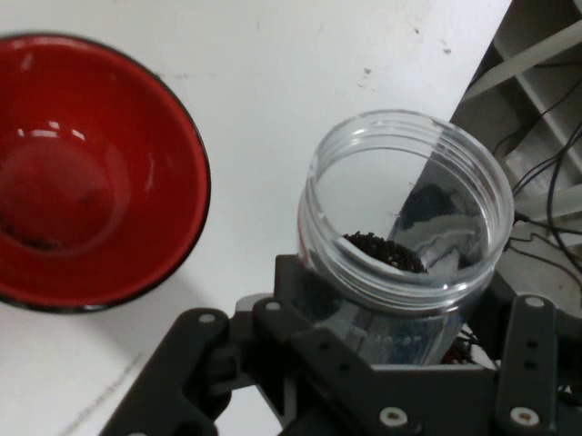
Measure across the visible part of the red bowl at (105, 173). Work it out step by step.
Physical size ≈ 14.7 cm
Opposite edges: (105, 46), (105, 307)
Apparent size = 307 - 46 = 261 px
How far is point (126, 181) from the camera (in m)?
0.36
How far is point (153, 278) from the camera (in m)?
0.30
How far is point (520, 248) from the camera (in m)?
1.52
